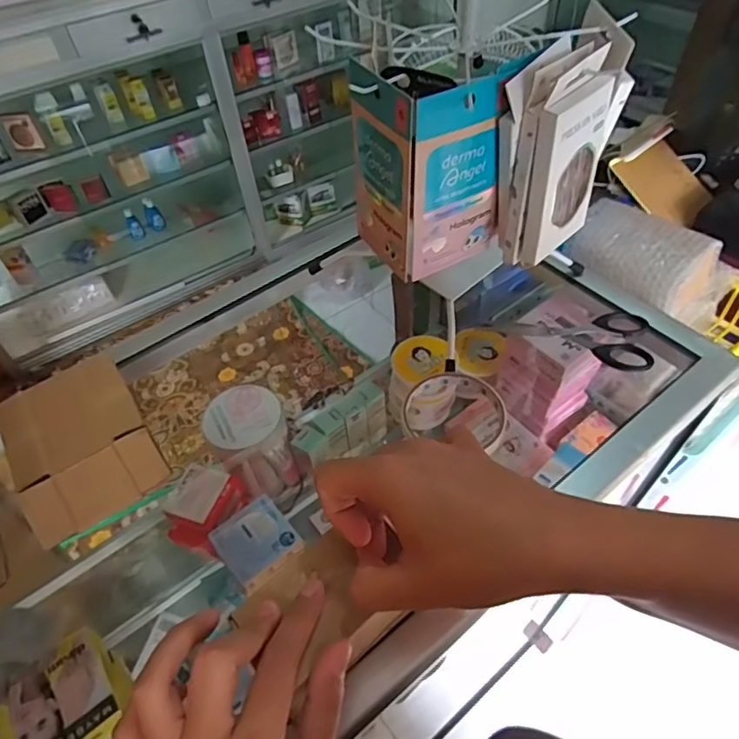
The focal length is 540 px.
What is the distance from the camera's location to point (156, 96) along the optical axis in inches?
61.96

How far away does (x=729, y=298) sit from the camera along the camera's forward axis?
78.8cm

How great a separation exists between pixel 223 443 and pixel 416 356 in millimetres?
255

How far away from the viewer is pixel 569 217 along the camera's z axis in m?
0.42

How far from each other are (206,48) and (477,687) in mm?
1724

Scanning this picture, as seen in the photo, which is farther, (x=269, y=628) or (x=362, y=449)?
(x=362, y=449)

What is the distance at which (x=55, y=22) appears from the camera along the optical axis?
129.2 cm

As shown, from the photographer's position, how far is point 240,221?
2021 mm

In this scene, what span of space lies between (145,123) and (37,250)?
1.665ft

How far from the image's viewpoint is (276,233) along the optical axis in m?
2.09

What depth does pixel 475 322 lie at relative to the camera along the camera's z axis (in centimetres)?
77.5

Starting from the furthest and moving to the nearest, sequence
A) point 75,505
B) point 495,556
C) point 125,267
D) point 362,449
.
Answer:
point 125,267 > point 362,449 > point 75,505 > point 495,556

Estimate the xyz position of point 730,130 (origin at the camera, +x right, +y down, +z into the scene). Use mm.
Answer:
(667, -441, 1003)

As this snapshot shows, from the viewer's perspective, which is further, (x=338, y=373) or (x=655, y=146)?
(x=338, y=373)

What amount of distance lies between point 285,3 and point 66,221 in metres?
0.89

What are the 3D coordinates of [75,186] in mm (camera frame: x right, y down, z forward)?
(-847, -527, 1563)

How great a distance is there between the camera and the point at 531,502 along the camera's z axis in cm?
24.4

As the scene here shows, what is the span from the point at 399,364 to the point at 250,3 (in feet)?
4.41

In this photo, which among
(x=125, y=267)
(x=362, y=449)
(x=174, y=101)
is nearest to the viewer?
(x=362, y=449)

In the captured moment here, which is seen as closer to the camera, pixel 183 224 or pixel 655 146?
pixel 655 146

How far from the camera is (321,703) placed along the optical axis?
0.877ft

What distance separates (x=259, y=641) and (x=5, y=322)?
1.79 m

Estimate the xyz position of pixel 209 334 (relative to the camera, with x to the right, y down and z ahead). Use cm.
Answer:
(-55.4, -12.2, 187.6)
